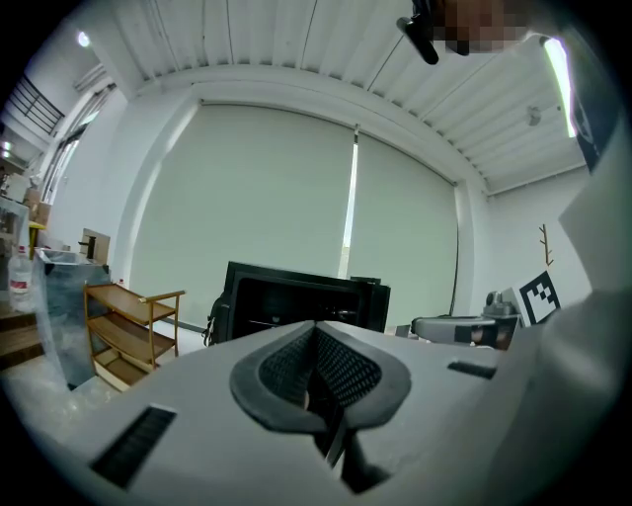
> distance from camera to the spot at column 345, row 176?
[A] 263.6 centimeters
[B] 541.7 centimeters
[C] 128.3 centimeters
C
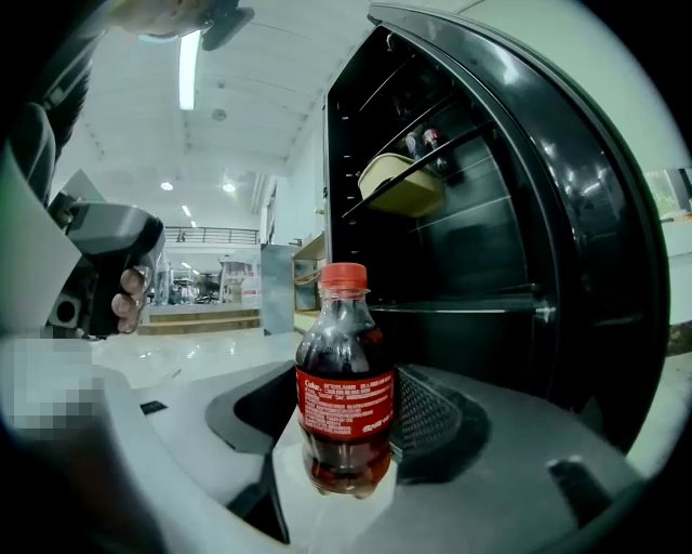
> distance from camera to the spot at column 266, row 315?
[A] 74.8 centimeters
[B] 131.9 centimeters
B
